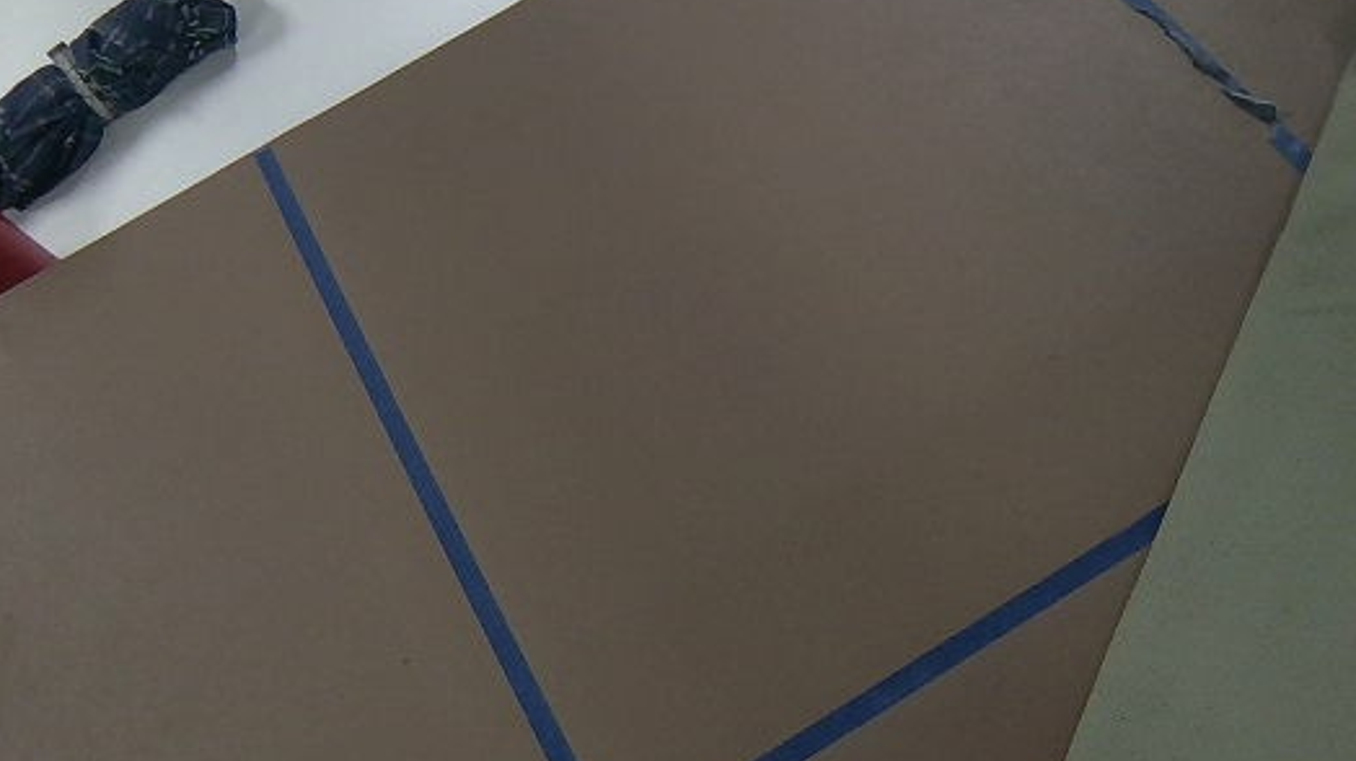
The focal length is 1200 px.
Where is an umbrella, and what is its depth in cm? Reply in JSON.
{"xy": [37, 135], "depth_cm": 75.4}
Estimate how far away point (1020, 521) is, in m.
0.481
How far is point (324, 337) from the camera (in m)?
0.570
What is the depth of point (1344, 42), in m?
0.543
